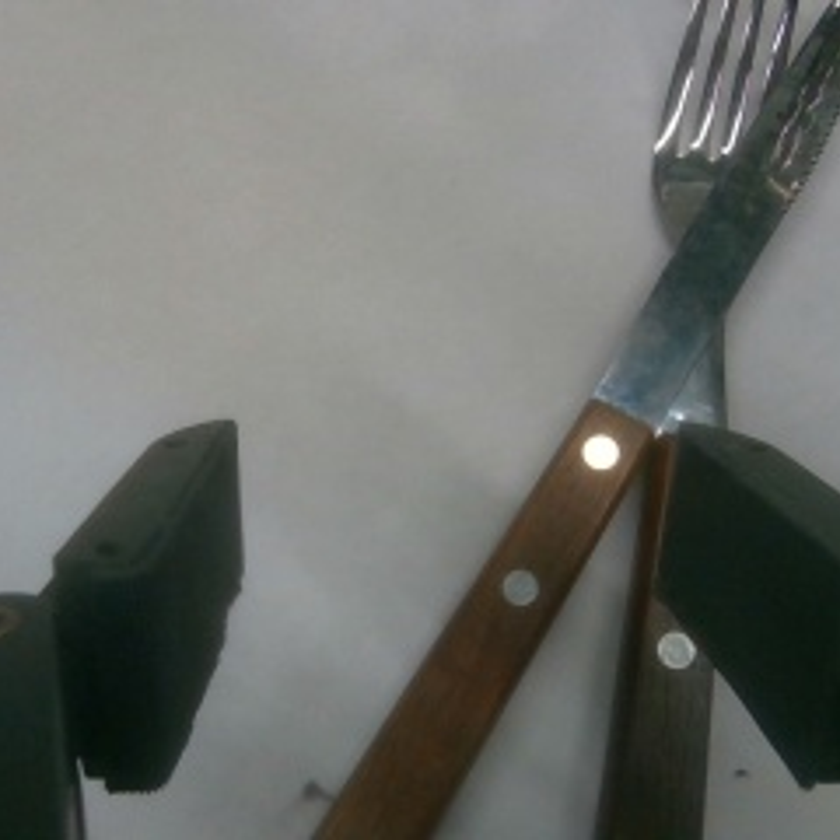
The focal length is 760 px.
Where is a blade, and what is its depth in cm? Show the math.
Location: (747, 201)
Endpoints: (709, 198), (770, 233)
Apparent span = sqrt((770 - 709)^2 + (233 - 198)^2) = 70 px
Physical span ≈ 1.3 cm
Depth = focal length * physical span / apparent span = 760 * 1.3 / 70 = 14.1 cm
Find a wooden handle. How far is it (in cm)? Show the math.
Location: (414, 768)
Endpoints: (455, 614), (529, 661)
Apparent span = sqrt((529 - 455)^2 + (661 - 614)^2) = 88 px
Physical span ≈ 1.4 cm
Depth = focal length * physical span / apparent span = 760 * 1.4 / 88 = 12.1 cm
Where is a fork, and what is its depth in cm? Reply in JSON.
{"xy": [649, 806], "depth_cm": 11.6}
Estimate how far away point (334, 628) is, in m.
0.138
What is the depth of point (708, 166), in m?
0.160
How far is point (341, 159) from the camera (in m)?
0.170
